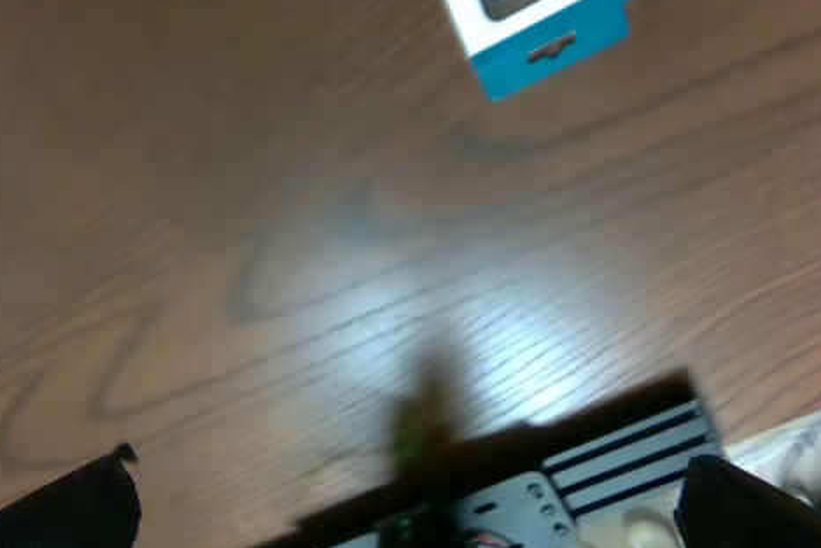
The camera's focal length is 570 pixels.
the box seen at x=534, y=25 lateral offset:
right: 59 millimeters
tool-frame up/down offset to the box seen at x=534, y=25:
up: 75 millimeters
